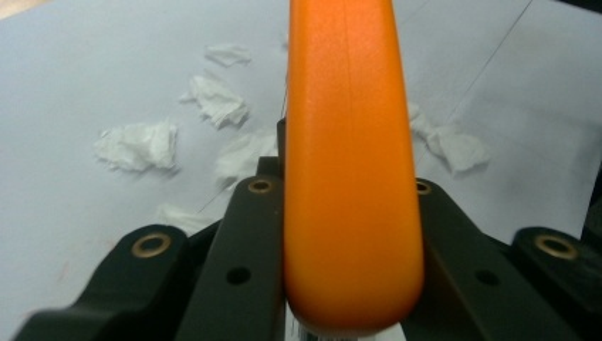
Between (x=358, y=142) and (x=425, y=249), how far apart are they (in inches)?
1.06

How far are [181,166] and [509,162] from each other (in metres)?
0.238

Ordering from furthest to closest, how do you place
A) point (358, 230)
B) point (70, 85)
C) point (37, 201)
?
point (70, 85) > point (37, 201) > point (358, 230)

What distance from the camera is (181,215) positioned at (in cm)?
19.3

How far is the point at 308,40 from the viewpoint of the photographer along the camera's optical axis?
0.075m

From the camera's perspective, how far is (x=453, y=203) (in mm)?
78

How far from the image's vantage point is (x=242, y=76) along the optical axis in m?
0.265

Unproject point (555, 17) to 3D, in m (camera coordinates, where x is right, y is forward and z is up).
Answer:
(0.283, 0.340, 0.170)

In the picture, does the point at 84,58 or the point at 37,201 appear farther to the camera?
the point at 84,58

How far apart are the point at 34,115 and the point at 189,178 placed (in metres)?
0.137

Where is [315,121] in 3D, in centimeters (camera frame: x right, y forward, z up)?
(0.3, 7.0, 1.1)

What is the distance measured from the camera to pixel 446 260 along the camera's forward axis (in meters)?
0.059

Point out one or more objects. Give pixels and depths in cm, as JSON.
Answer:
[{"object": "orange brush", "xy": [351, 164], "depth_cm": 6.7}]

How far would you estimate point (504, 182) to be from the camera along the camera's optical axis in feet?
0.711

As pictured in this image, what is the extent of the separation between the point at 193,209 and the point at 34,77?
0.631 feet

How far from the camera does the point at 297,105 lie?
0.071 meters

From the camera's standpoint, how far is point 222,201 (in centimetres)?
20.0

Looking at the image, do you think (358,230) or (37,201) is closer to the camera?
(358,230)
